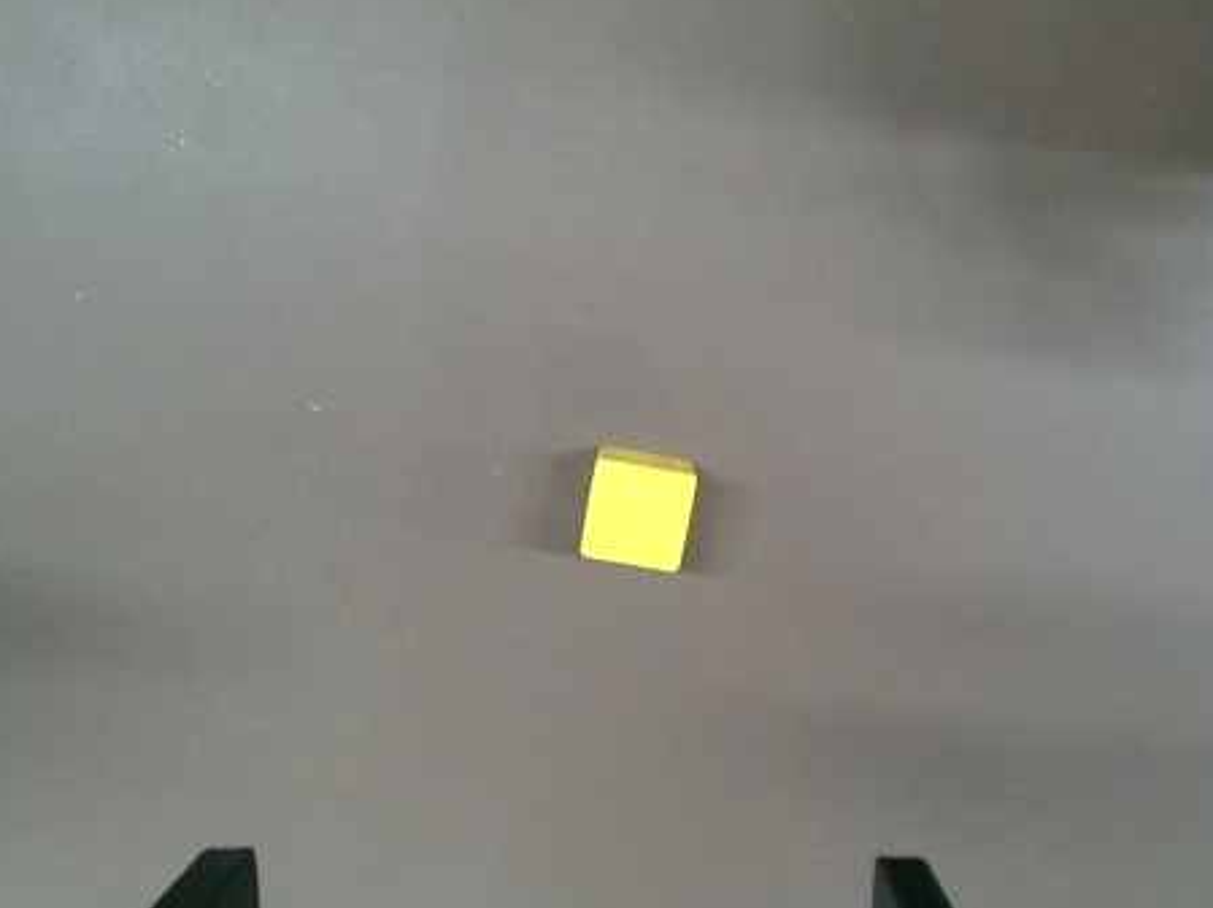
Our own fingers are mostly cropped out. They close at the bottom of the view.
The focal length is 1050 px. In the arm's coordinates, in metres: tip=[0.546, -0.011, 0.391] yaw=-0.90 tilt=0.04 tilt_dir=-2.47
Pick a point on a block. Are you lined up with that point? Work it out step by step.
Block: pixel (638, 512)
Spot straight below the gripper: (615, 513)
Offset right in the picture ≈ 0.012 m
Offset up in the picture ≈ 0.001 m
Picture right, in the arm's axes = (cos(yaw), sin(yaw)) = (cos(-0.90), sin(-0.90)) = (0.622, -0.783)
Picture up, in the arm's axes = (-sin(yaw), cos(yaw)) = (0.783, 0.622)
Move = offset right * picture right + offset up * picture up = 0.012 * (0.622, -0.783) + 0.001 * (0.783, 0.622) = (0.008, -0.009) m
Goal = tip + move = (0.546, -0.011) + (0.008, -0.009) = (0.554, -0.020) m
Length of the move = sqrt(0.008^2 + (-0.009)^2) = 0.012 m
Lined up (within 0.02 m)? 0.012 < 0.02, so yes
